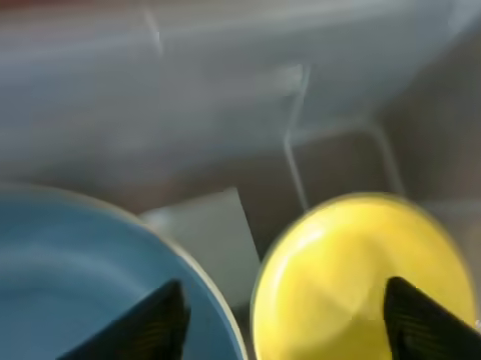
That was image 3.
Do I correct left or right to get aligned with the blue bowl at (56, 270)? left
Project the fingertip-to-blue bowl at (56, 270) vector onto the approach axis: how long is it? 0.054 metres
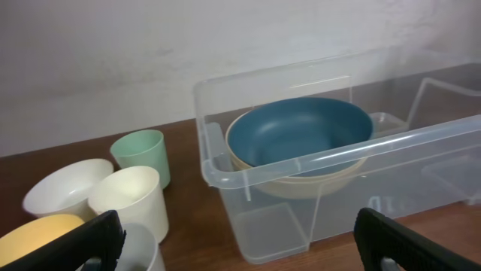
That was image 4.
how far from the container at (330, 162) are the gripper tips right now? 0.126 metres
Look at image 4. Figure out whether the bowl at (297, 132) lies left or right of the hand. right
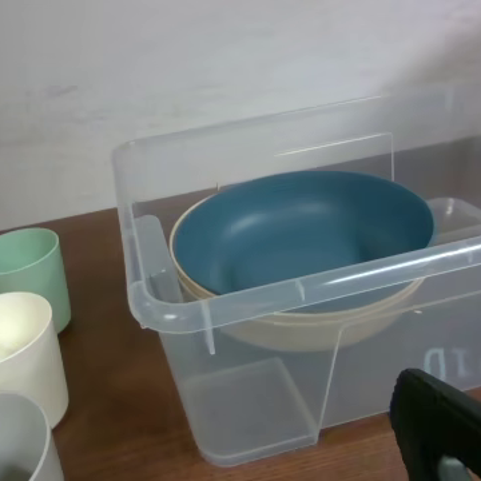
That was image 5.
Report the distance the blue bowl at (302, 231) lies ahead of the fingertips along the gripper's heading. 0.317 metres
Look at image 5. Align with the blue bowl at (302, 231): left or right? right
